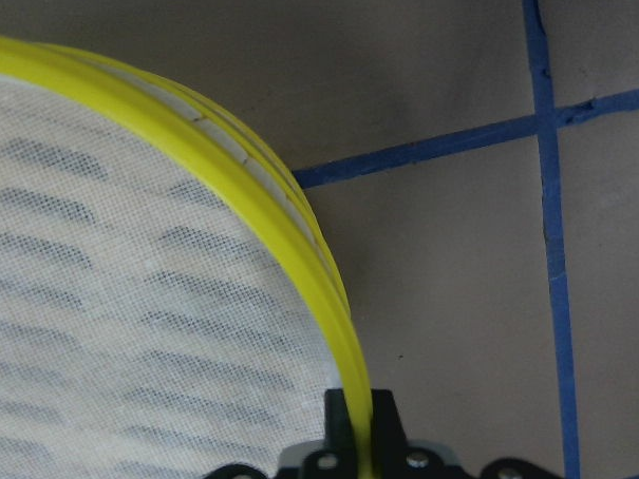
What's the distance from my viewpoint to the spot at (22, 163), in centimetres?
Roughly 14.3 centimetres from the viewpoint.
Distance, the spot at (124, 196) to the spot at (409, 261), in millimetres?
Approximately 153 millimetres.
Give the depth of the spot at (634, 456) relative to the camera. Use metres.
Roughly 0.303 metres from the viewpoint.
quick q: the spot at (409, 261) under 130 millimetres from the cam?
No
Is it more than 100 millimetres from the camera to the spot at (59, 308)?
Yes
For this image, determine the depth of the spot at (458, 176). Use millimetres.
246 millimetres or so.
